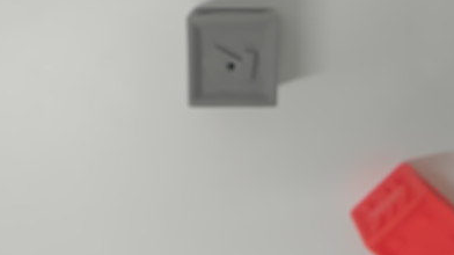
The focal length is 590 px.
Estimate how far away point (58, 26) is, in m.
0.398
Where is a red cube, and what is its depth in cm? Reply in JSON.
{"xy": [407, 223], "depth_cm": 38.2}
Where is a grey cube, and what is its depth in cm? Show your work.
Position in the image: (232, 41)
Edges: (189, 56), (276, 56)
Span in the image = 276 - 189 = 87 px
Real span ≈ 5.2 cm
Depth = focal length × real span / span in the image = 590 × 5.2 / 87 = 35.3 cm
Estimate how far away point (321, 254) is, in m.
0.443
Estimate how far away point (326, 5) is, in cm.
39.0
